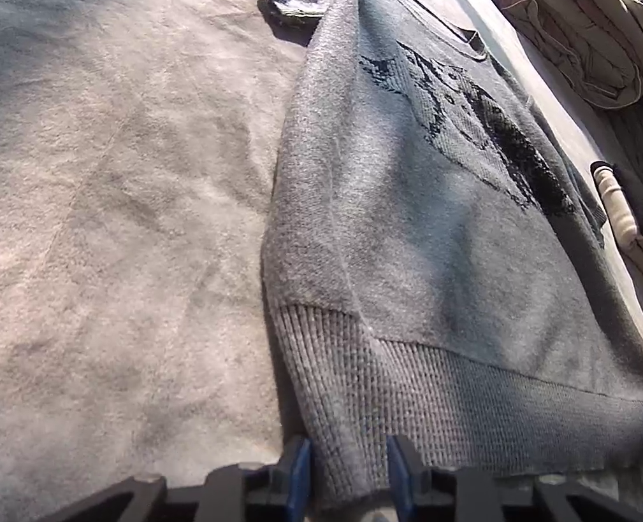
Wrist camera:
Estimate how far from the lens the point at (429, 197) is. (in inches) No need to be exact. Approximately 11 inches.
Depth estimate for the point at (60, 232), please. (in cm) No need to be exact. The depth is 14 centimetres.
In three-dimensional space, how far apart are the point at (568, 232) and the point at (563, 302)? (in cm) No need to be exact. 10 centimetres
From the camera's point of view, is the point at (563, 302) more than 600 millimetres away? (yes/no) No.
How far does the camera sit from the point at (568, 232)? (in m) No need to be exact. I'd say 0.41 metres.
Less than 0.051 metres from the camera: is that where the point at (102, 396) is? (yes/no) No.
